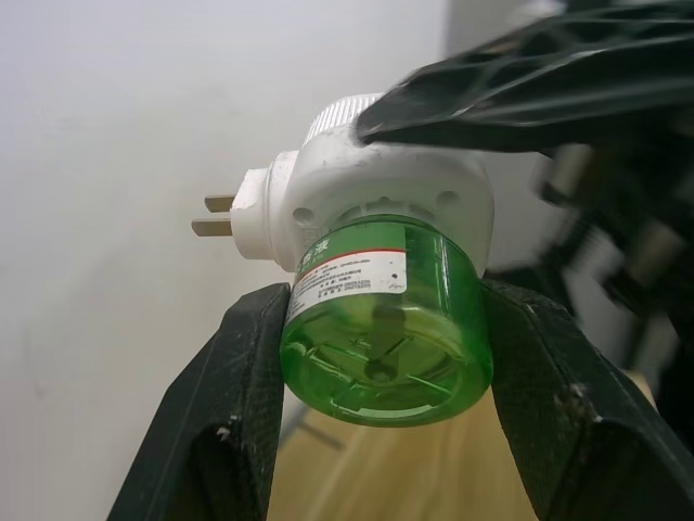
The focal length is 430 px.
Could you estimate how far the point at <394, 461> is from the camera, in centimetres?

I'd estimate 32 centimetres.

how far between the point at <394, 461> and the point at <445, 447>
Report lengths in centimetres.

About 4 centimetres apart.

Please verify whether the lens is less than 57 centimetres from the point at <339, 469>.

Yep

